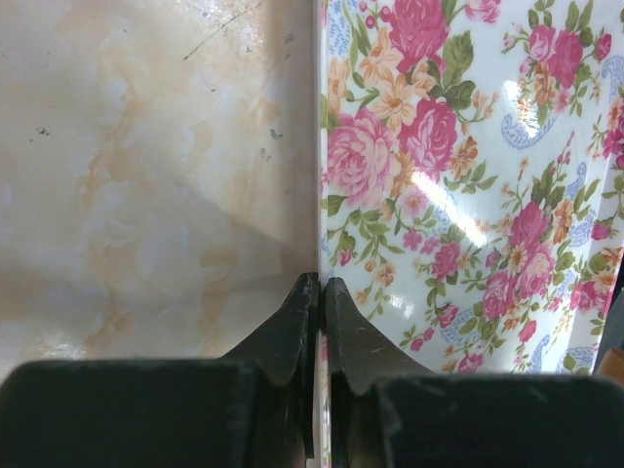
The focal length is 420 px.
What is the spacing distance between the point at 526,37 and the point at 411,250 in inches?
3.89

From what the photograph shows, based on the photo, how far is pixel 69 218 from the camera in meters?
0.109

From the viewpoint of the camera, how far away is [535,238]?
8.45 inches

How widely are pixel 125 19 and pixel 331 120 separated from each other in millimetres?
63

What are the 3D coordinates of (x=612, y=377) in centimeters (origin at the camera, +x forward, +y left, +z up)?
(18.4, -13.5, -6.5)

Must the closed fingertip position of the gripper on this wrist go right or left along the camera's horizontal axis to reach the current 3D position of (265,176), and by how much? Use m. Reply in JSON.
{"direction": "left", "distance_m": 0.018}

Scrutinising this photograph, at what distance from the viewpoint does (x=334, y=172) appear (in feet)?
0.468

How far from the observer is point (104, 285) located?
11.8 centimetres

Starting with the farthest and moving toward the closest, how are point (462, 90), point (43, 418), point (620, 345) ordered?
1. point (620, 345)
2. point (462, 90)
3. point (43, 418)

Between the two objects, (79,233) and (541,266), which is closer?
(79,233)

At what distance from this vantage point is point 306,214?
0.145 metres

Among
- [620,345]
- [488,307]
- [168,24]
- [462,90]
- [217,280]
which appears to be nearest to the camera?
[168,24]

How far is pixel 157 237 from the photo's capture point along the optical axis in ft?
0.400

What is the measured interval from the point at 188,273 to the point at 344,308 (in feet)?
0.170

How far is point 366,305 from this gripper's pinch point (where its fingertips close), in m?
0.029

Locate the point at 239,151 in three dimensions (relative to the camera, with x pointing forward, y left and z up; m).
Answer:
(0.127, 0.022, 0.025)

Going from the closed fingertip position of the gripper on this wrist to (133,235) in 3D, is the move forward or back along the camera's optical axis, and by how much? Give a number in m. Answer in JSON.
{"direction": "back", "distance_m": 0.031}

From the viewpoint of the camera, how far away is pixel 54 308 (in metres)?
0.114

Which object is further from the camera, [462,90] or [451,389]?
[462,90]

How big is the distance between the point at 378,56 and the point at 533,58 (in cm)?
8.2

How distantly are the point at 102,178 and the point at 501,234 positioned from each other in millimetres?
171

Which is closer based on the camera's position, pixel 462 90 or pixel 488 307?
pixel 462 90

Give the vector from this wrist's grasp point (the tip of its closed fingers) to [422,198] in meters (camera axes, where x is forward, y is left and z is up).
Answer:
(0.018, -0.041, 0.033)

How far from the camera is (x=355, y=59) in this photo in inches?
5.27

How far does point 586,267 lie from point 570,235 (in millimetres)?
35

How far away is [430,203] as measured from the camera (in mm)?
170

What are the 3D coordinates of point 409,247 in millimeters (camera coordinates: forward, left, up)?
(171, -40, -5)
